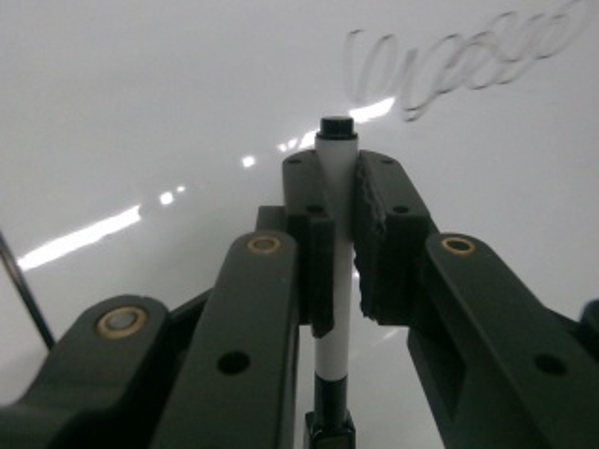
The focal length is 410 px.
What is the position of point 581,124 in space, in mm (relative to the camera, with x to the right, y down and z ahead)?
(149, -53, 208)

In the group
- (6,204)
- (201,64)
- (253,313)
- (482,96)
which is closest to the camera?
(253,313)

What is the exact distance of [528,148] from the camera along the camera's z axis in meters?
0.197

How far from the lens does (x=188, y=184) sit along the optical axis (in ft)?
0.492

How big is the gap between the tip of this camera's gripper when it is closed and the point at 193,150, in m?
0.068

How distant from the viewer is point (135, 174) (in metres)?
0.145

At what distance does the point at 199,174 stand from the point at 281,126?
0.125ft

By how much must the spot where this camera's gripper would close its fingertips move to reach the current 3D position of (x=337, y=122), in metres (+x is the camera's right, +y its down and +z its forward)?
(0.003, -0.024, 0.005)

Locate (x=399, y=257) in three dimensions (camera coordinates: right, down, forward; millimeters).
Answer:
(22, 7, 88)

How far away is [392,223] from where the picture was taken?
3.36 inches

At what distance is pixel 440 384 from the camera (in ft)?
0.245

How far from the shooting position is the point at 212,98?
156mm

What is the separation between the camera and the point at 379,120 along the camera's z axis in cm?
17.5

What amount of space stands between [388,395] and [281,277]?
0.387ft

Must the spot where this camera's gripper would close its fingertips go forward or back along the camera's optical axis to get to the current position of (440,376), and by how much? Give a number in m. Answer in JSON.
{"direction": "back", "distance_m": 0.032}

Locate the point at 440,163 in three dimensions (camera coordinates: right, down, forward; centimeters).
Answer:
(6.4, -2.7, 18.2)

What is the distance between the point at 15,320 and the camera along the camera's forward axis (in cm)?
27.0

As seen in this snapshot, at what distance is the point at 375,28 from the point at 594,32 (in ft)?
0.435

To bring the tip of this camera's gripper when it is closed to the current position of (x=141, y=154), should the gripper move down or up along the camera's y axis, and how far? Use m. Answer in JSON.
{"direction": "up", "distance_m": 0.021}

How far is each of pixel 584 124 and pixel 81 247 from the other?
243mm

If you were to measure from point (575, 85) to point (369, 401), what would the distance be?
192 mm

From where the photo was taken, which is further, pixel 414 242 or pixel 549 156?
pixel 549 156

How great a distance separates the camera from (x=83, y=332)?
6.2 cm

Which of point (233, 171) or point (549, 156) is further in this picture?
point (549, 156)

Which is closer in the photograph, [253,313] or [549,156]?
[253,313]

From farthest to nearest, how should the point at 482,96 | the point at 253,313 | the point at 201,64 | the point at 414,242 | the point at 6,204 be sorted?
the point at 482,96
the point at 201,64
the point at 6,204
the point at 414,242
the point at 253,313

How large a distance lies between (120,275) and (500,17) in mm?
209
